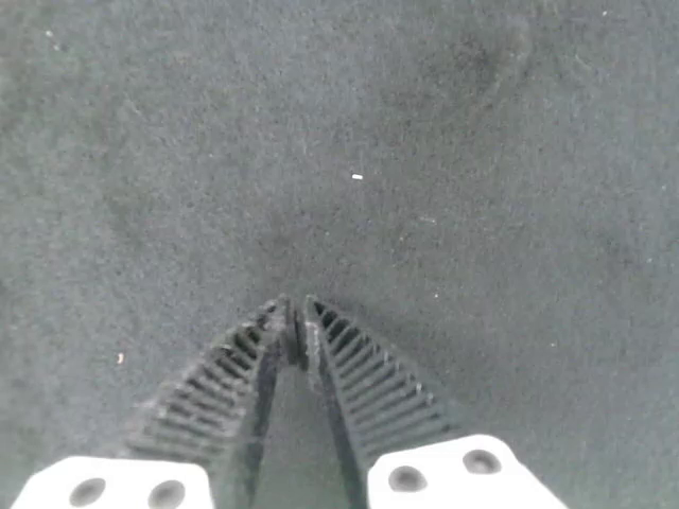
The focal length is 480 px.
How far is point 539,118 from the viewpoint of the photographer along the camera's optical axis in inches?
5.51

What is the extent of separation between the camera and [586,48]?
0.141m

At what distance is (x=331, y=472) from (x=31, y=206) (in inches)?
4.16

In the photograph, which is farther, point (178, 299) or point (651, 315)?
point (651, 315)

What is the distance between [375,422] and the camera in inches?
3.40

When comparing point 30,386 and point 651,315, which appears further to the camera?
point 651,315

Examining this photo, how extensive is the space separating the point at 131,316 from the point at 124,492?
0.200 ft

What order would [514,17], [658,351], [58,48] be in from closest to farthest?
1. [58,48]
2. [514,17]
3. [658,351]

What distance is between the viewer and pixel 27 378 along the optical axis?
0.120 meters

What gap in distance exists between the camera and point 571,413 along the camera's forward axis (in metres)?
0.152

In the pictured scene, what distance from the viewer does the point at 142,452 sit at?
7.8 cm

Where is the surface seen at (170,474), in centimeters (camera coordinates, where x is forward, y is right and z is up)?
(7.1, -2.4, -3.3)

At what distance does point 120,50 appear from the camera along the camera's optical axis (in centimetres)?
11.7

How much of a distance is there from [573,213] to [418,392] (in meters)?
0.086

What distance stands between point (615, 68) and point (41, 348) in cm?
17.6

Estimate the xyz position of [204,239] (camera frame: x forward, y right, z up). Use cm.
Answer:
(12.5, -3.4, 0.2)

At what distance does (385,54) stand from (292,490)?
0.123m

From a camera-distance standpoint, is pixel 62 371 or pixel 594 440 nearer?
pixel 62 371

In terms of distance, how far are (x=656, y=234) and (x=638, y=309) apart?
0.079 feet

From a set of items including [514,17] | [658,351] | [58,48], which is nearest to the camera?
[58,48]

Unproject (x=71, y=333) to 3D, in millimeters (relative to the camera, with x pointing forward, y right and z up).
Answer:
(121, -65, -21)

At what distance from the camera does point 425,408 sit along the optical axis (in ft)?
0.290

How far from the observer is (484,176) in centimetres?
13.8
